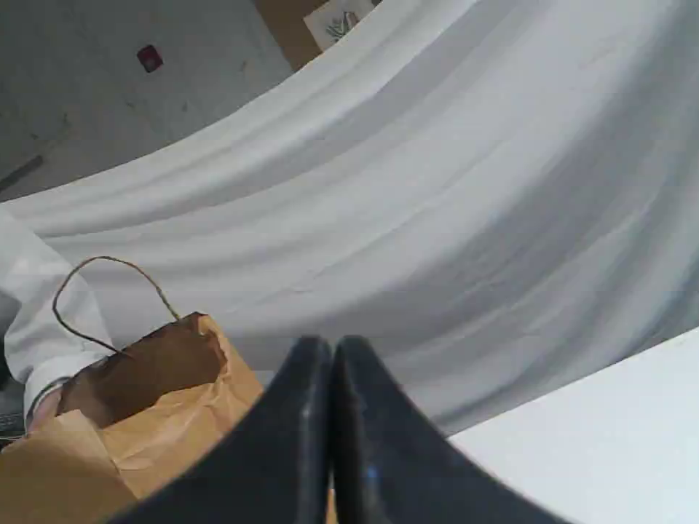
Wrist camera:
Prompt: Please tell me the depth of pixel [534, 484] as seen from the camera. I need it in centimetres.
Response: 60.3 centimetres

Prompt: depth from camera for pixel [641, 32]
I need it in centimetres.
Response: 119.2 centimetres

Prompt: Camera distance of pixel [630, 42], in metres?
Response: 1.197 metres

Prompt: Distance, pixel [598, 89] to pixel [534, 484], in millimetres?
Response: 856 millimetres

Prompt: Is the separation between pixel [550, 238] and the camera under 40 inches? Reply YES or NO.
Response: NO

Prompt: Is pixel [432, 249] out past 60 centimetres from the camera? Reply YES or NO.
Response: YES

